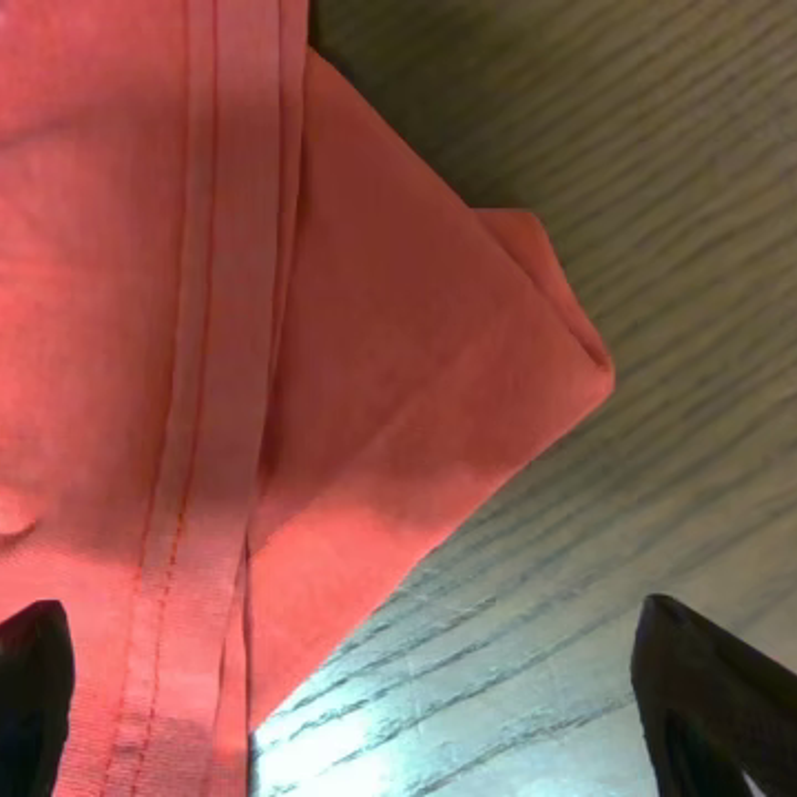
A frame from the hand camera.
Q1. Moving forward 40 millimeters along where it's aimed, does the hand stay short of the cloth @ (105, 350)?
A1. yes

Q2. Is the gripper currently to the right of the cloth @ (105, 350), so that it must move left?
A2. yes

